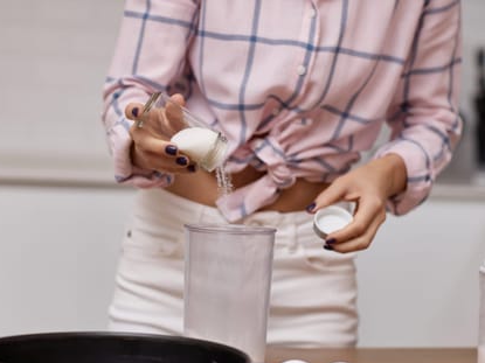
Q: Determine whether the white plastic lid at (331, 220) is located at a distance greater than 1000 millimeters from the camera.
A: yes
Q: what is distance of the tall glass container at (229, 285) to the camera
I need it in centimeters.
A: 168.1 centimeters or so.
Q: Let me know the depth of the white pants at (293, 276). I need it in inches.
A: It's 83.5 inches away.
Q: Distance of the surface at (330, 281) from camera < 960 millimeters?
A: no
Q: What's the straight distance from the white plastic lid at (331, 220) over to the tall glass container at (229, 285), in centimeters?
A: approx 21.8 centimeters
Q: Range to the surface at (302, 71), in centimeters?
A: It's 206.3 centimeters away.
